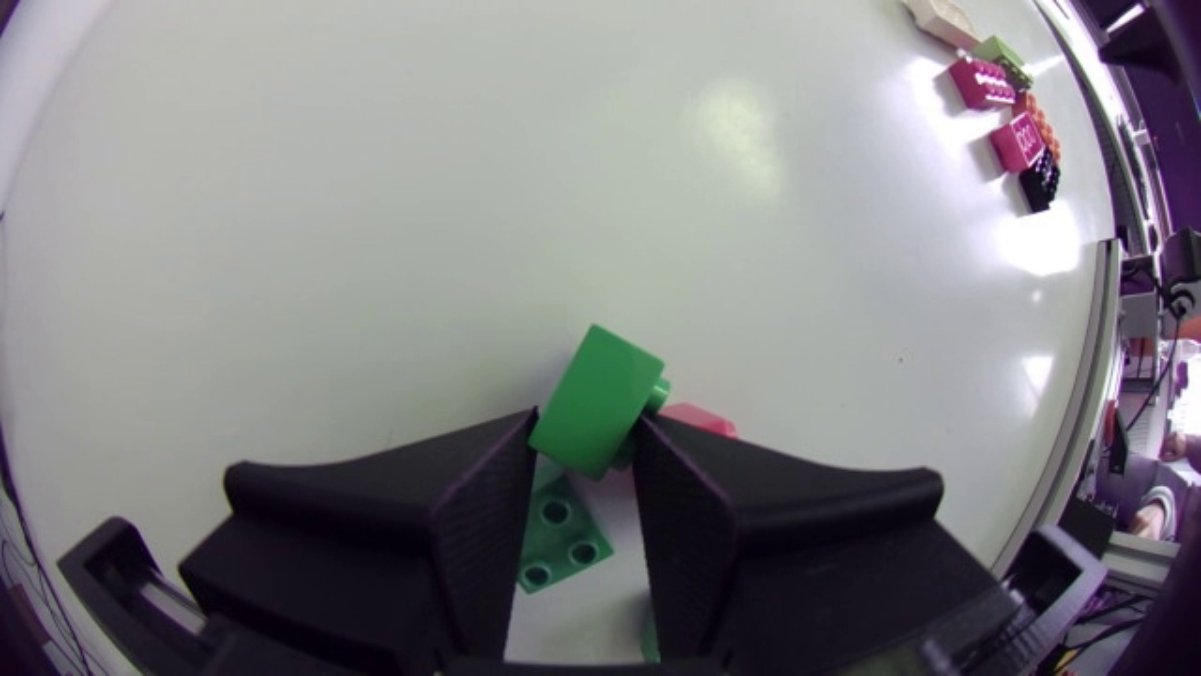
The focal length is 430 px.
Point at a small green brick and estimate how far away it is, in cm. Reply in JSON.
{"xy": [610, 384], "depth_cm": 9.6}
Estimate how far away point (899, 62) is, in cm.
16.0
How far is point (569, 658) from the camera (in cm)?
12.5
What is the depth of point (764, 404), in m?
0.138
